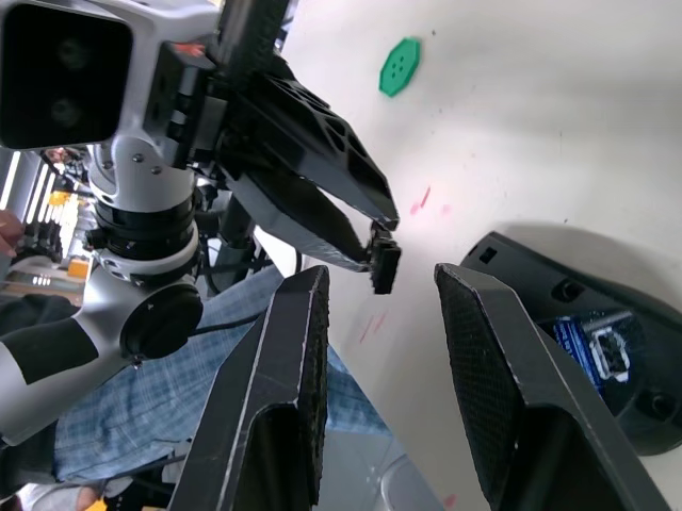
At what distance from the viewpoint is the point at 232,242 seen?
6.93 inches

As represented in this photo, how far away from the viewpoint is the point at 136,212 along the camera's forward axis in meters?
0.24

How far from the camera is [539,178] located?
20.2 centimetres

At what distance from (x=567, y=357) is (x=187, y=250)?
0.27 metres

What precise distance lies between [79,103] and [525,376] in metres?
0.14

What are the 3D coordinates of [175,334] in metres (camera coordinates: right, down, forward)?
(-0.127, 0.066, 0.321)

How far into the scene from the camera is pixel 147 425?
686mm

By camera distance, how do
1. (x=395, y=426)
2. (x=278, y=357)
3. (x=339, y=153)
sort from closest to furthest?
(x=278, y=357)
(x=339, y=153)
(x=395, y=426)

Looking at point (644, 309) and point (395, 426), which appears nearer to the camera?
point (644, 309)

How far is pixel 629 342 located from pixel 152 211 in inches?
9.40

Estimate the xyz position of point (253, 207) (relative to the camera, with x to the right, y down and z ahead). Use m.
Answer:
(-0.029, -0.014, 0.138)

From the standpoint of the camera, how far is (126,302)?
11.74 inches

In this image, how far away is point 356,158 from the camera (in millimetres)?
120

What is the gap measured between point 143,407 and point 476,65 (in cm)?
69.3

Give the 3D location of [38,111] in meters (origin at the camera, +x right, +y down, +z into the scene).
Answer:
(-0.089, -0.041, 0.122)

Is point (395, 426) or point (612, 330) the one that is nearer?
point (612, 330)

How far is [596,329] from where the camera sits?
0.14 metres

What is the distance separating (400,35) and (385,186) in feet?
0.90

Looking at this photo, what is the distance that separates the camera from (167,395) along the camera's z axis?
2.219 feet

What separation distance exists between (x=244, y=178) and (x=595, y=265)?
0.474ft

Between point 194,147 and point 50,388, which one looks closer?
point 194,147

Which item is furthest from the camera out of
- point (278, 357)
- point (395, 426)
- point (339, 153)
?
point (395, 426)

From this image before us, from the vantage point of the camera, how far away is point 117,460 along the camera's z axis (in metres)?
0.70
